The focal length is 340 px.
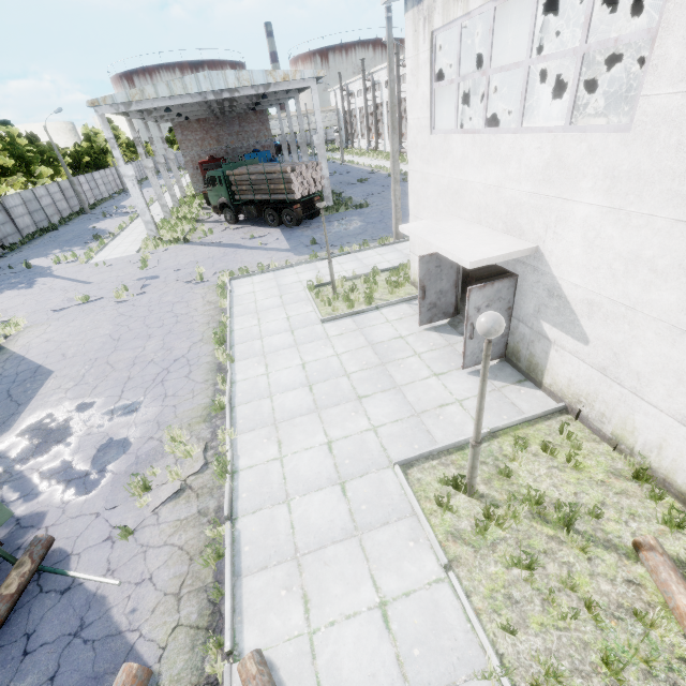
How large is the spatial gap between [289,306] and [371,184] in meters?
24.4

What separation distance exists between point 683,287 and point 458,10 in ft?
22.9

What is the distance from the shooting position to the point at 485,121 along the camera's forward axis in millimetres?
7234

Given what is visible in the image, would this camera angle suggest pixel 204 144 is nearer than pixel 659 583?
No

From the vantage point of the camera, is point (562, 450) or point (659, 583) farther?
point (562, 450)

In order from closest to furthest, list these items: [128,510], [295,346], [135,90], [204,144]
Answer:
[128,510], [295,346], [135,90], [204,144]

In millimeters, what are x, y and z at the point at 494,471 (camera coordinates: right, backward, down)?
(2705, -6117, 2284)

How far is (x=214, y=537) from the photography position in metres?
5.75

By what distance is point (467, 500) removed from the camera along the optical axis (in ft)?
18.8

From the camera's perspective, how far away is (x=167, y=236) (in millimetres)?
25188

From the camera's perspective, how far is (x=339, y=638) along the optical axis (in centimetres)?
443

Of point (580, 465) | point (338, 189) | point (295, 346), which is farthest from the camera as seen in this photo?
point (338, 189)

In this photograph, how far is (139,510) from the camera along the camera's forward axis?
20.9ft

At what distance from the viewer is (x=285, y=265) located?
16.2 m

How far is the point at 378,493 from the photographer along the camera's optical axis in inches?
238

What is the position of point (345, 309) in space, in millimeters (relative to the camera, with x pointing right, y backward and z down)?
(94, -12031, -1184)

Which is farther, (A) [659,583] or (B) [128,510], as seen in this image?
(B) [128,510]

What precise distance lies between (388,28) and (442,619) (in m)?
18.0

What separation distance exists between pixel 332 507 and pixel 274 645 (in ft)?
6.46

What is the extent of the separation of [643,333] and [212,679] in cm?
753

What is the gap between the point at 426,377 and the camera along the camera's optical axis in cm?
845

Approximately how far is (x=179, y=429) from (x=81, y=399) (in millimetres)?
4193

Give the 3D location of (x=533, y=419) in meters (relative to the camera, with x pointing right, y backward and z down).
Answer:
(3.85, -6.95, 1.55)
